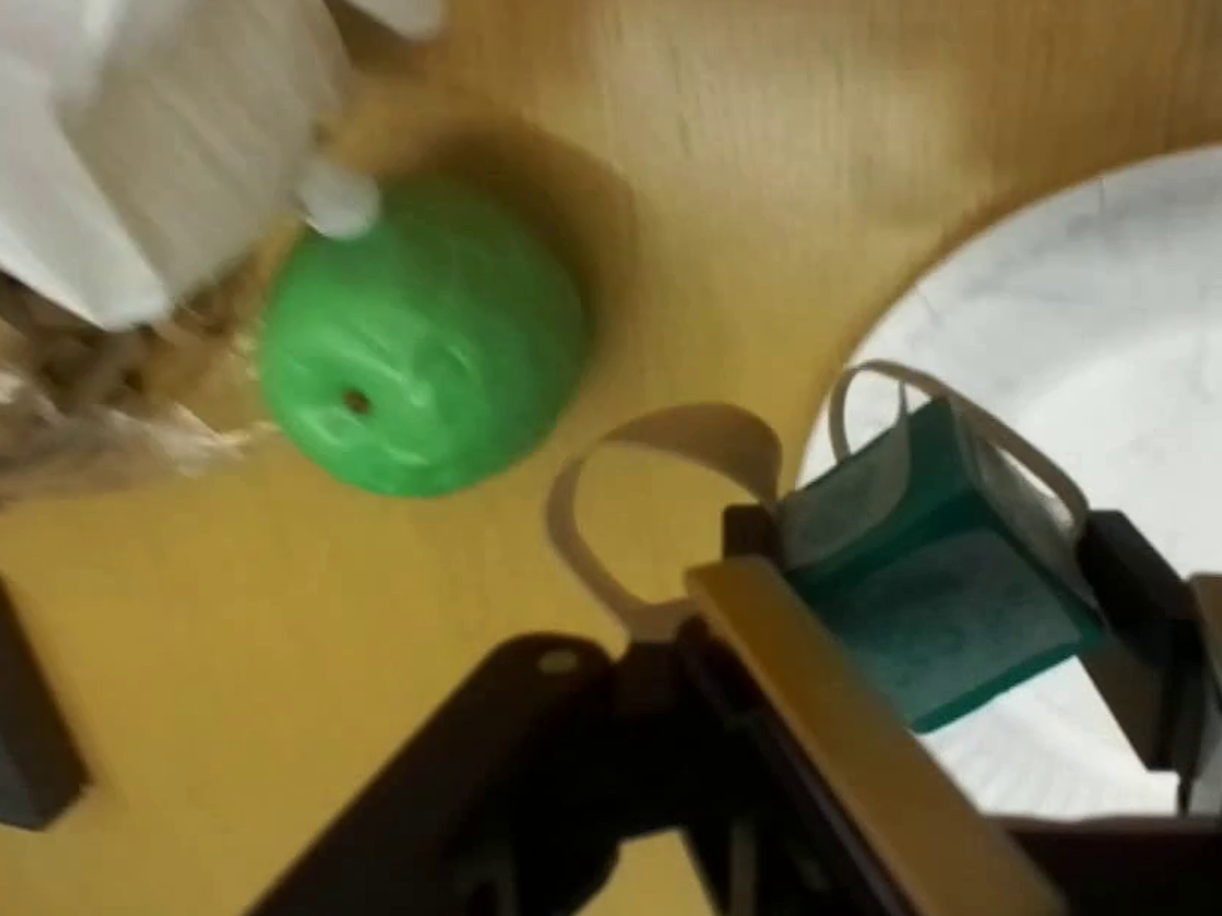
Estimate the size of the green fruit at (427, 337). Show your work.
True size ≈ 8.2 cm
Opposite edges: (277, 423), (559, 263)
Apparent size = √((559 − 277)² + (423 − 263)²) = 324 px
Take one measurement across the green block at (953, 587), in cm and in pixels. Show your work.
True size ≈ 3.8 cm
Opposite edges: (861, 451), (1018, 683)
Apparent size = √((1018 − 861)² + (683 − 451)²) = 280 px
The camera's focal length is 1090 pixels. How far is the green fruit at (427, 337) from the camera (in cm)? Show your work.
Depth = focal length × true size ÷ apparent size = 1090 × 8.2 ÷ 324 = 27.6 cm
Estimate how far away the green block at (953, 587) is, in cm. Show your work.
Depth = focal length × true size ÷ apparent size = 1090 × 3.8 ÷ 280 = 14.8 cm
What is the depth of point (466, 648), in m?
0.398
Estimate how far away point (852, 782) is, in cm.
8.9
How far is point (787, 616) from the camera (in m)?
0.120
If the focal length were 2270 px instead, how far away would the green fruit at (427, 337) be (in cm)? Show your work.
Depth = focal length × true size ÷ apparent size = 2270 × 8.2 ÷ 324 = 57.5 cm
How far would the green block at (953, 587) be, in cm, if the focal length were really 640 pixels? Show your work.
Depth = focal length × true size ÷ apparent size = 640 × 3.8 ÷ 280 = 8.7 cm
